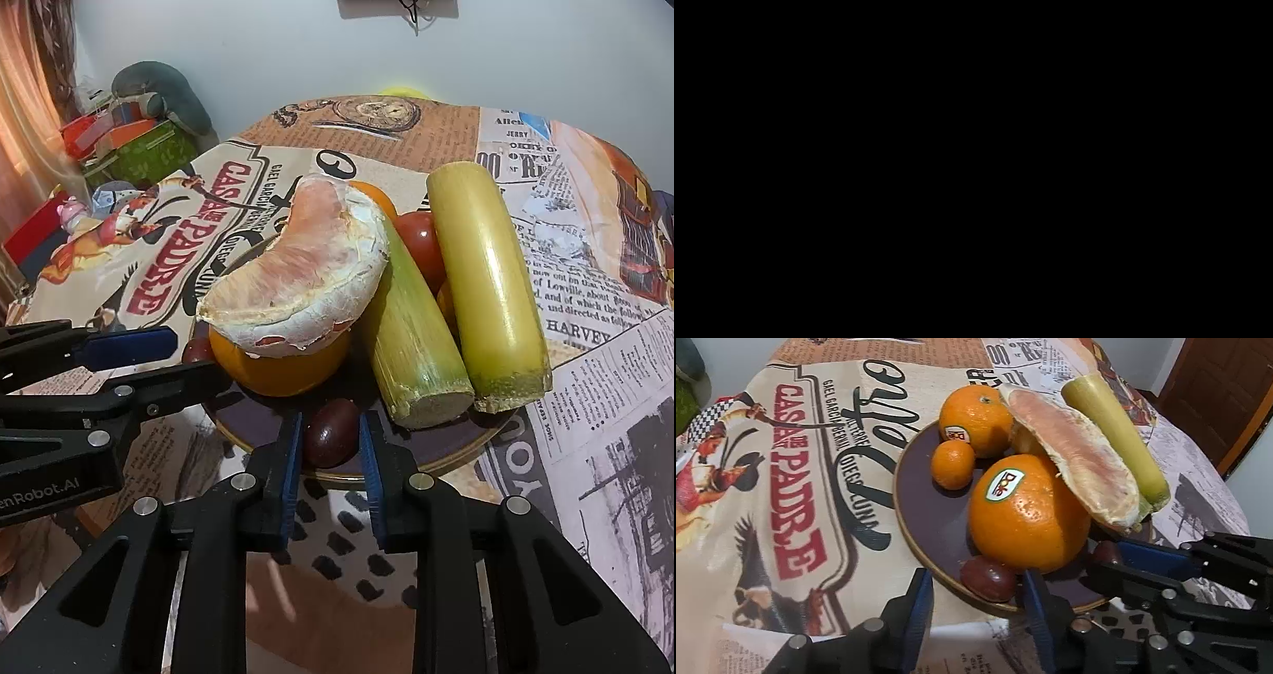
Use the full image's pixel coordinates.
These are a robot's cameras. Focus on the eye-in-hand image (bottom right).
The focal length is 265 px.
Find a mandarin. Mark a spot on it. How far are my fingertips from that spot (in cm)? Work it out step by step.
Where the fingertips would meet: at (978, 576), depth ≈ 13.1 cm
Mandarin: at (954, 465), depth ≈ 16.8 cm
Ahead = object depth − fingertip depth = 16.8 − 13.1 = 3.7 cm
Right of the fingertips ≈ -1.6 cm
Down from the fingertips ≈ -6.2 cm
Total distance = √(ahead² + right² + down²) = √(3.7² + (-1.6)² + (-6.2)²) = 7.4 cm
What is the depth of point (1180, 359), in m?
1.313
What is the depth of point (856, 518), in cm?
15.7
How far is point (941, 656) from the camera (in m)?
0.119
